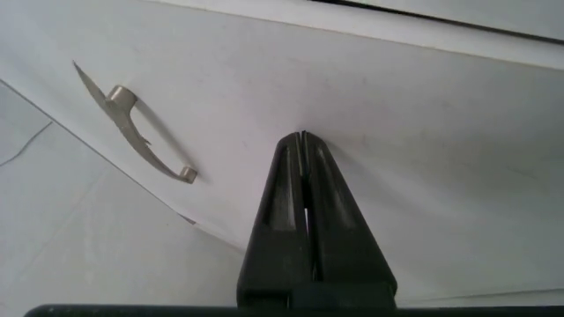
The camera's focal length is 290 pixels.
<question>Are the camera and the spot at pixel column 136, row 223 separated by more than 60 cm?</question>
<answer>yes</answer>
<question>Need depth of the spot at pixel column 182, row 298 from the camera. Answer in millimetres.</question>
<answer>792 mm</answer>
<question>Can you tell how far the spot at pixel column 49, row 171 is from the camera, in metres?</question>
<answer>1.063 m</answer>
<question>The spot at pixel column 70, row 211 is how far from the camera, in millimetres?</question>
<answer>963 mm</answer>
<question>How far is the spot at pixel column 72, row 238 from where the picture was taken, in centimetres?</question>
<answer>91.2 cm</answer>
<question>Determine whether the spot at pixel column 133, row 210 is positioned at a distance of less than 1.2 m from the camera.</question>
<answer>yes</answer>
